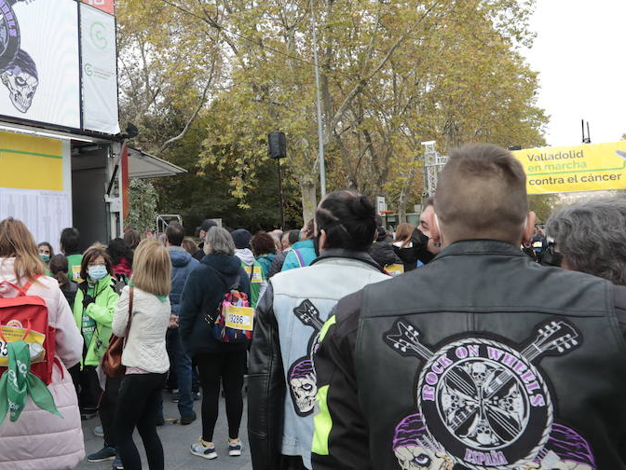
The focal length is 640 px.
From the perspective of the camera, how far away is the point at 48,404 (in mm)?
2997

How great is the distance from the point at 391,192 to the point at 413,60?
1045cm

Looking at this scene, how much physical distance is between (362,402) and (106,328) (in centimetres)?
435

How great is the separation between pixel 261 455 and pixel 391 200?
110ft

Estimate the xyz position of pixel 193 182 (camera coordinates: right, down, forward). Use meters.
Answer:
(-6.20, -2.72, 32.69)

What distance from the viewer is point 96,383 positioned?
23.4ft

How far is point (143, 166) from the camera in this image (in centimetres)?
1469

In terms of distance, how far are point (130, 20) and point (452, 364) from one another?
82.4 ft

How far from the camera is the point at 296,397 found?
2.70 m

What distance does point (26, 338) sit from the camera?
115 inches

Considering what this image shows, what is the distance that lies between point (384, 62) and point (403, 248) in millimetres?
18348

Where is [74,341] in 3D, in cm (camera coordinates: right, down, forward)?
(-124, 56, 324)

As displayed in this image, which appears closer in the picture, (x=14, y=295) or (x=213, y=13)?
(x=14, y=295)

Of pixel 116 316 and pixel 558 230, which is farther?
pixel 116 316

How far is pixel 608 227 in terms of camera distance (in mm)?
2608

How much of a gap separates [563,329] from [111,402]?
414cm

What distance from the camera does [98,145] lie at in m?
12.4

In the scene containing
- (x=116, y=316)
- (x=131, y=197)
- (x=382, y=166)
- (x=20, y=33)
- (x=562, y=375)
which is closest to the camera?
(x=562, y=375)

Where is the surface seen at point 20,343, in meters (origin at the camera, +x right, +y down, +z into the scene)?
(-1.39, 0.52, 2.90)

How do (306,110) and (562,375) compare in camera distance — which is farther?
(306,110)

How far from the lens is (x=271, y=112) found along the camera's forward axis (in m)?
24.1

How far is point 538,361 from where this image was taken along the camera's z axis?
1.61 metres

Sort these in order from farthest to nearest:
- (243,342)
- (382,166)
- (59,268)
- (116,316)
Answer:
1. (382,166)
2. (59,268)
3. (243,342)
4. (116,316)
